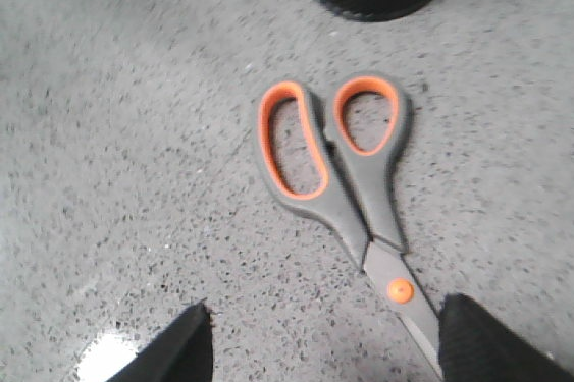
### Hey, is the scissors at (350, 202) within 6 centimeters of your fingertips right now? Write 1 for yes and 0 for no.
0

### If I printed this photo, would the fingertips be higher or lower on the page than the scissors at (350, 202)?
lower

